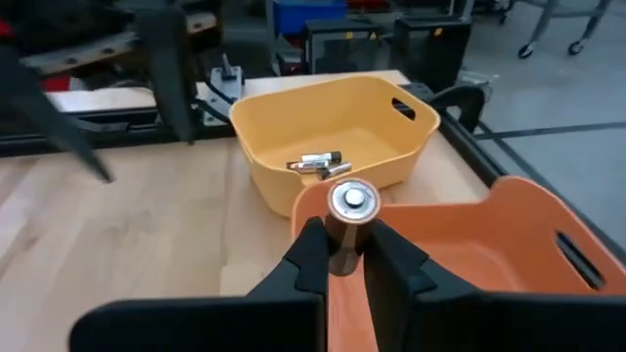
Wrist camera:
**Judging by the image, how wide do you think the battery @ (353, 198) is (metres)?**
0.013 metres

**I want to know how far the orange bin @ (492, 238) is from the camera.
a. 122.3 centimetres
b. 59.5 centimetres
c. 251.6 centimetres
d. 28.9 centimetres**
d.

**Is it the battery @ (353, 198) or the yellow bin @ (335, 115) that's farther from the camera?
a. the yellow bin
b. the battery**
a.

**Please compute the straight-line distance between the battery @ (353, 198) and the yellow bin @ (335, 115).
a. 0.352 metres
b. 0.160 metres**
a.

